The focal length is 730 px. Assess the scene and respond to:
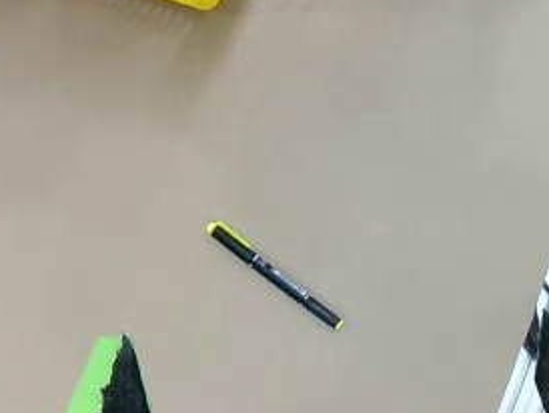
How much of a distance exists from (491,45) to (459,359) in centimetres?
26.8

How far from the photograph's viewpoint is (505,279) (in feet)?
1.832

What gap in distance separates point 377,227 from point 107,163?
0.239 metres

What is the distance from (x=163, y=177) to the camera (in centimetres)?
61.3

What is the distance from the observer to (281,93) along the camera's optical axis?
615mm

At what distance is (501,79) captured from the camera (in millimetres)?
592

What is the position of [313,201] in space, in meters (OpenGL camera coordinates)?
(0.032, 0.004, -0.593)

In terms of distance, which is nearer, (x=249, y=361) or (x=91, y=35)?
(x=249, y=361)

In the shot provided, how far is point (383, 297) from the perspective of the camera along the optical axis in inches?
22.41

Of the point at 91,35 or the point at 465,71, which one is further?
the point at 91,35

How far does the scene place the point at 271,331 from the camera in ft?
1.888

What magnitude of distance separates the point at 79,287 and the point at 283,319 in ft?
0.578

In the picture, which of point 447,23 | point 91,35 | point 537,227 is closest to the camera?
point 537,227

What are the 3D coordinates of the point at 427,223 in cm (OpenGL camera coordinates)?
(12.3, -1.5, -57.6)

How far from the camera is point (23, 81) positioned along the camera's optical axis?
65.1 cm

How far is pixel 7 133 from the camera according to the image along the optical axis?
2.106 ft

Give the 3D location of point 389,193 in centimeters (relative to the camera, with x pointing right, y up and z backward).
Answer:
(9.3, 1.0, -58.5)

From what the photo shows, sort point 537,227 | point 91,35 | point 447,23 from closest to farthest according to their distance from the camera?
point 537,227 → point 447,23 → point 91,35

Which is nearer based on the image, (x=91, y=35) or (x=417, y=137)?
(x=417, y=137)

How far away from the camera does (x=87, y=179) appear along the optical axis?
62.2 centimetres

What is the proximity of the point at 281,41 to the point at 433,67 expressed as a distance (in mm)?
135

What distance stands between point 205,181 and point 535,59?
303mm

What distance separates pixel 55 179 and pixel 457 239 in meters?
0.349
